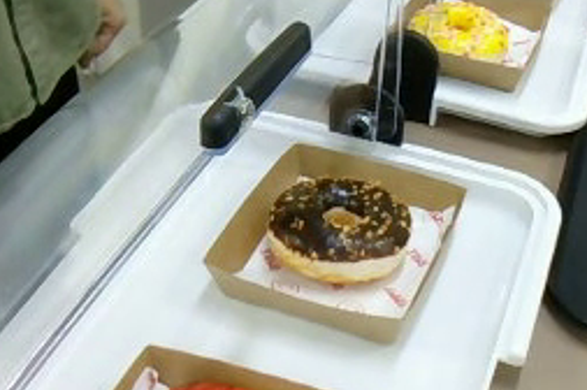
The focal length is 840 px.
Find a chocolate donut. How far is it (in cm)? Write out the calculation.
Position in the image: (337, 230)
Endpoints: (269, 227), (408, 233)
Apparent size = sqrt((408 - 269)**2 + (233 - 227)**2) = 139 px
Actual size ~ 9.4 cm
Depth = focal length * actual size / apparent size = 840 * 9.4 / 139 = 56.8 cm
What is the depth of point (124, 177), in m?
0.614
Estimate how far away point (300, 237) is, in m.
0.557
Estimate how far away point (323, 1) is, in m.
0.693
